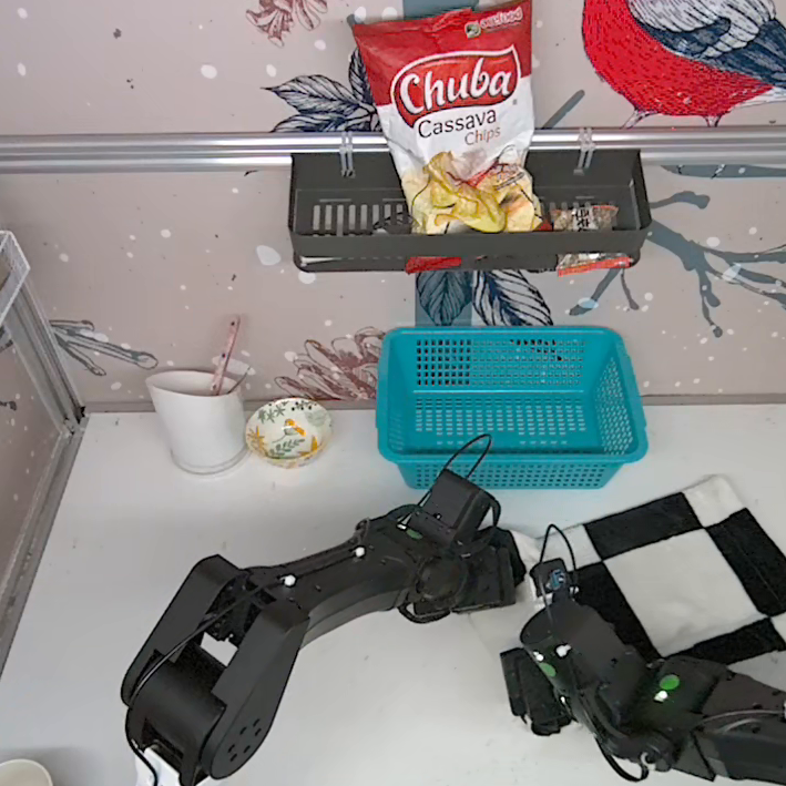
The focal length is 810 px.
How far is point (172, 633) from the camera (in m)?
0.561
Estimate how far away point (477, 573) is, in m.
0.899
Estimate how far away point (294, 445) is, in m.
1.177
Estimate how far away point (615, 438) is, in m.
1.122
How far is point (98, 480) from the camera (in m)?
1.158
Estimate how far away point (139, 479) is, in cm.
115.8
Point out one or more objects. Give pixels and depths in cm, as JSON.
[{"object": "white mug with straw", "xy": [200, 409], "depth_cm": 106.2}, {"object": "small floral ceramic bowl", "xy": [289, 434], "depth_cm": 119.3}]
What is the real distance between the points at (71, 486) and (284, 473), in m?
0.314
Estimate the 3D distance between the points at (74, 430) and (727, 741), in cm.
106.8
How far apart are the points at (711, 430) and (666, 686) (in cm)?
67.5
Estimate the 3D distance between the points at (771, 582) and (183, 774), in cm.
76.7
